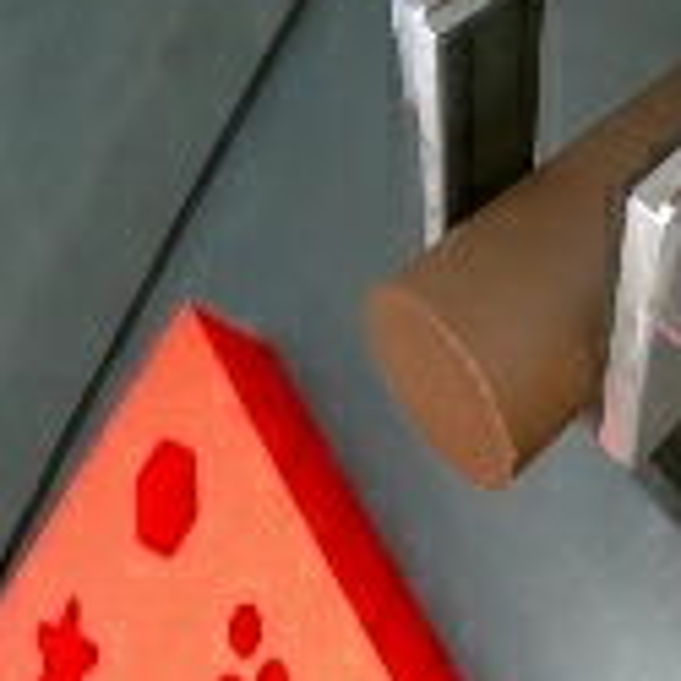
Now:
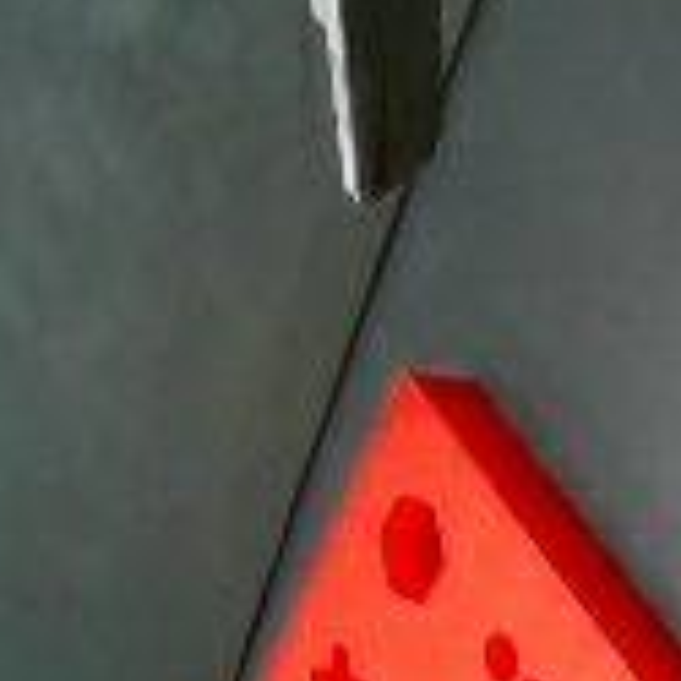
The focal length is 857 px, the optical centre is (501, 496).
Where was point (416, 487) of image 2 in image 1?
[182, 430]
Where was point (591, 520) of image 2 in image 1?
[372, 511]
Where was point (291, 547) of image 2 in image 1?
[51, 497]
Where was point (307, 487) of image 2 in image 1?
[78, 433]
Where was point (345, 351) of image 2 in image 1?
[140, 290]
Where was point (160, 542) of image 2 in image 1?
out of view
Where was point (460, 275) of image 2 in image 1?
[272, 232]
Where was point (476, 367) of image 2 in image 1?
[276, 331]
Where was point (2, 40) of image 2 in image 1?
out of view
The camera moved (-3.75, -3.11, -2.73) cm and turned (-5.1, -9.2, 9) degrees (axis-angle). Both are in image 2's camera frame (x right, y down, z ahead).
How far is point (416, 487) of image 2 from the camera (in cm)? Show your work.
Match in image 1: (182, 430)
Lens distortion: small, but non-square pixels can throw off triangulation
Depth ≈ 37.2 cm
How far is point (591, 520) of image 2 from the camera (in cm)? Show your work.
Match in image 1: (372, 511)
Lens distortion: small
Corrected for the turn = (372, 511) rotated by (5.1, 9.2, -9) degrees = (508, 444)
Disparity in x = 508 - 591 = -83 px
Pixels from centre = 508 - 501 = 7 px
Depth = (focal length × move right - pixels from centre × move ahead) / disparity = (857 × (-3.75) - 7 × (-2.73)) / (-83) = (-3213.75 - (-19.11)) / (-83) = -3194.64 / (-83) = 38.5 cm
